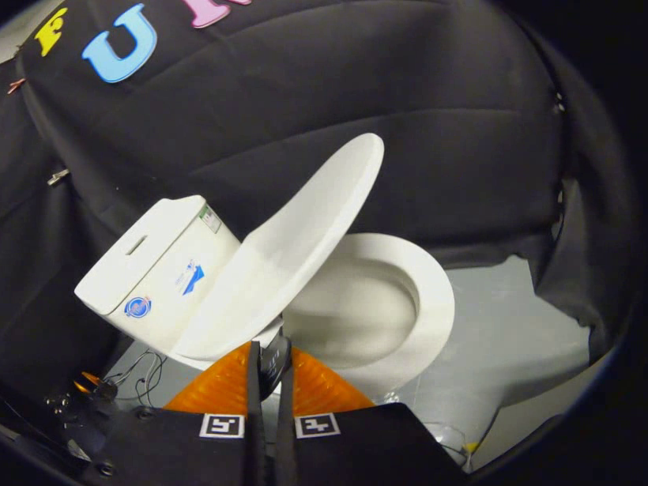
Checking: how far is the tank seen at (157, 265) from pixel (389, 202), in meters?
It's about 0.629 m.
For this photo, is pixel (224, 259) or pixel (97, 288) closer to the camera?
pixel (97, 288)
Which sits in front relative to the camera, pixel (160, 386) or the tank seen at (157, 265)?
The tank seen at (157, 265), I think.
